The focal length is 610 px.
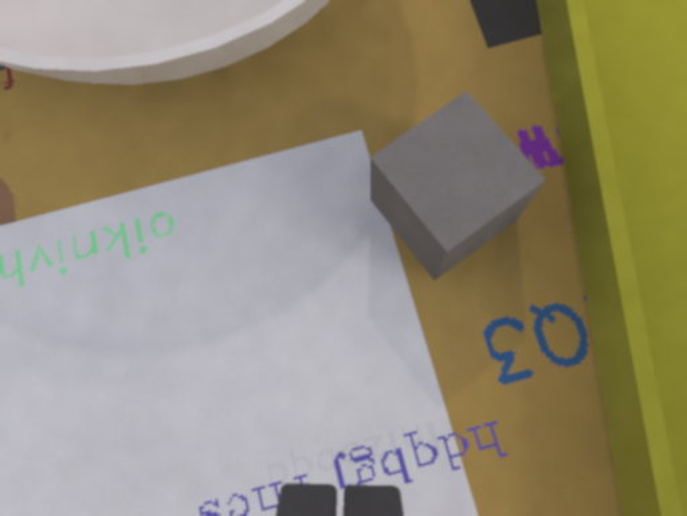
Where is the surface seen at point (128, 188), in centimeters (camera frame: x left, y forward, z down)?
(6.2, 17.6, -2.0)

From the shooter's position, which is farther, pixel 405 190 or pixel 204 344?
pixel 204 344

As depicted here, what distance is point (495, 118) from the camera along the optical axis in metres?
0.176

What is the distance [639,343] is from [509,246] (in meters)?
0.043

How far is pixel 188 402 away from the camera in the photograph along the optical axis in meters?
0.160

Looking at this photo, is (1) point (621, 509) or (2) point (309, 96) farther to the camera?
(2) point (309, 96)

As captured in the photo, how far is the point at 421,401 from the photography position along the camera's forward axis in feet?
0.515

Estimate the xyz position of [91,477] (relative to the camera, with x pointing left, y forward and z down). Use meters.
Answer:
(0.064, 0.156, 0.056)

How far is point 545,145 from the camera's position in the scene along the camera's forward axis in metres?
0.174

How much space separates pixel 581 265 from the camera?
0.164 metres

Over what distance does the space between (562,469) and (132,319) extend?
118mm

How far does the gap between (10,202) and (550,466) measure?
0.165 m

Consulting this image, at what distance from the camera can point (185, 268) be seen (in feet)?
0.555

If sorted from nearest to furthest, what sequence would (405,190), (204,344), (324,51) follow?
(405,190), (204,344), (324,51)

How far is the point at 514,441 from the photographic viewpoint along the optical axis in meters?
0.153

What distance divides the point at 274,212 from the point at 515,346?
75 millimetres

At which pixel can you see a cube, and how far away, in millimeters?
(451, 184), 141 millimeters

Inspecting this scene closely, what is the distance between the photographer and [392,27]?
0.186 metres
